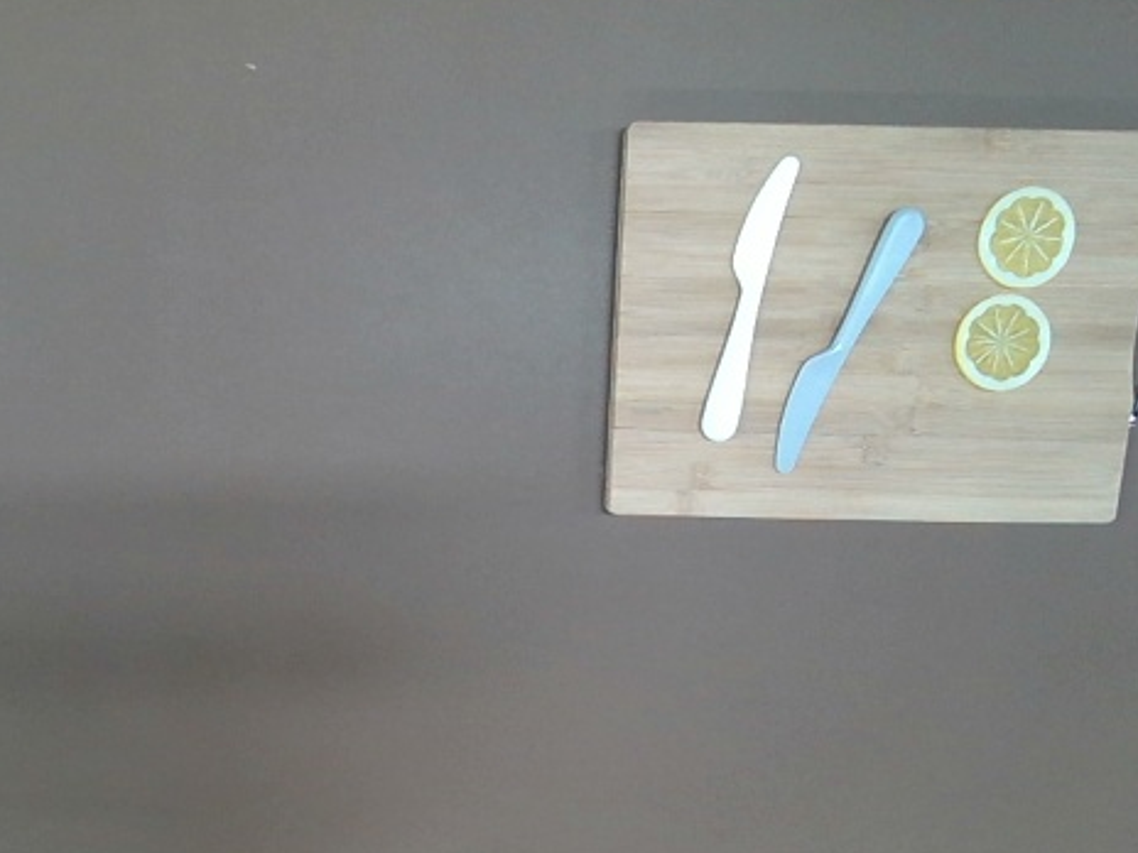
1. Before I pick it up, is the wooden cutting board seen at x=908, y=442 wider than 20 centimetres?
Yes.
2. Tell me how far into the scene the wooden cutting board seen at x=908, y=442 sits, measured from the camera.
59.8 centimetres.
